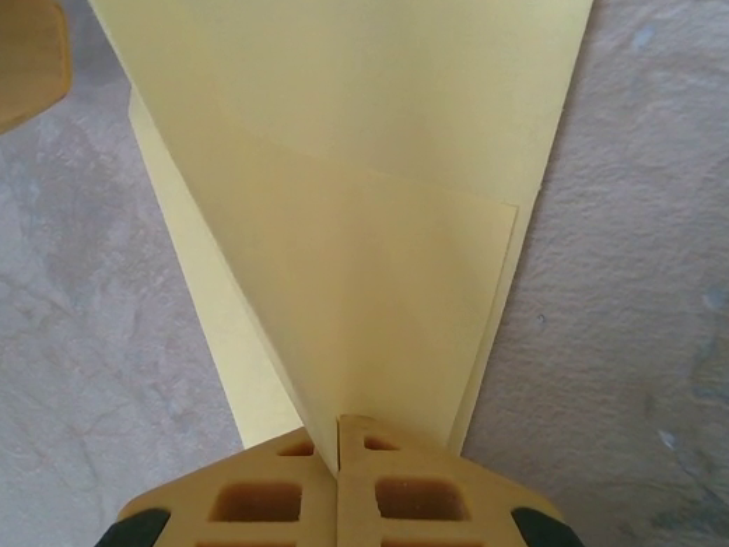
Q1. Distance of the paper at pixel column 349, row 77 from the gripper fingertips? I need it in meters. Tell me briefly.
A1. About 0.062 m from the paper at pixel column 349, row 77.

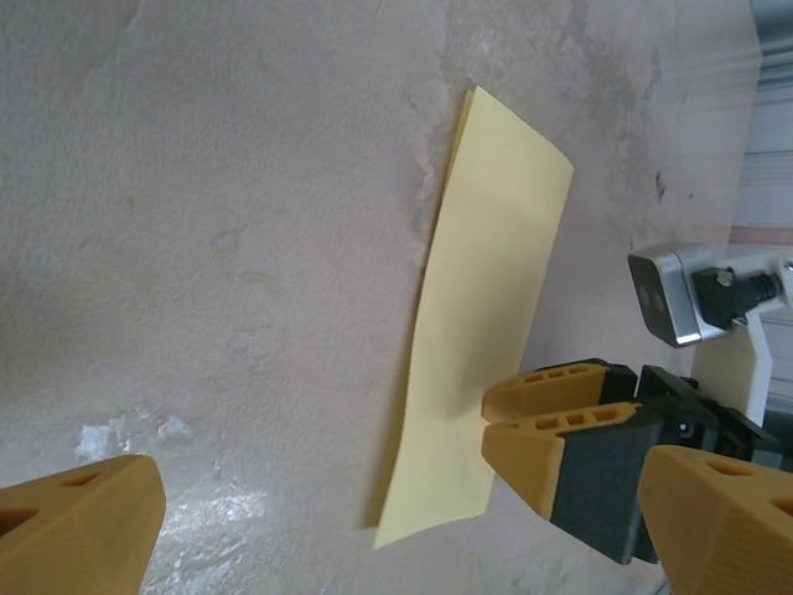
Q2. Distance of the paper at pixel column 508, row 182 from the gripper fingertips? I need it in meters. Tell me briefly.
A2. About 0.182 m from the paper.

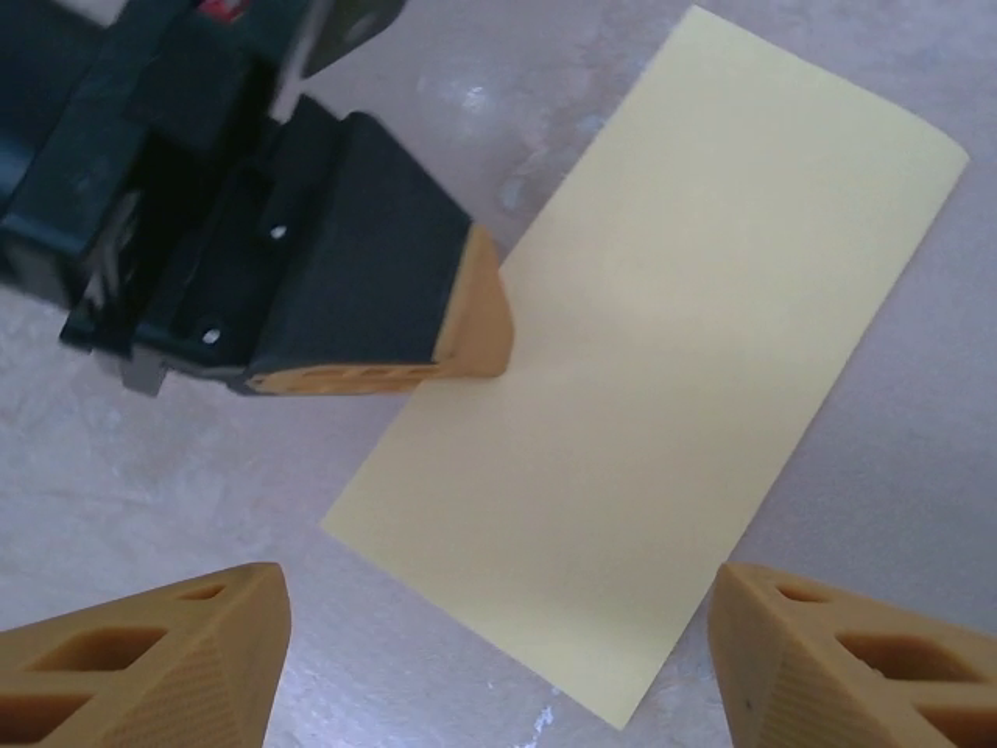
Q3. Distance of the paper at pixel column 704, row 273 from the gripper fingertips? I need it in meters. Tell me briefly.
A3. About 0.139 m from the paper.

